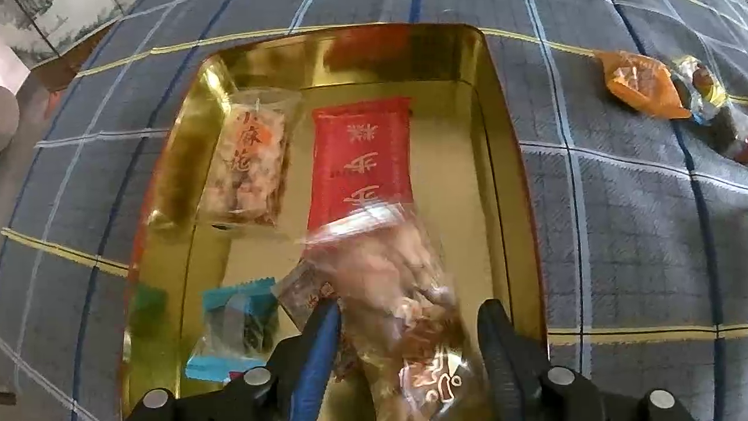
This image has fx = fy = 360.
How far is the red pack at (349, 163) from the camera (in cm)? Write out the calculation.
True size ≈ 5.0 cm
Endpoints: (313, 165), (408, 162)
Apparent size = sqrt((408 - 313)^2 + (165 - 162)^2) = 95 px
Distance = focal length * true size / apparent size = 360 * 5.0 / 95 = 18.9 cm
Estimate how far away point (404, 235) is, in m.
0.14
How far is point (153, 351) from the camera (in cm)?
13.1
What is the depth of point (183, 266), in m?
0.17
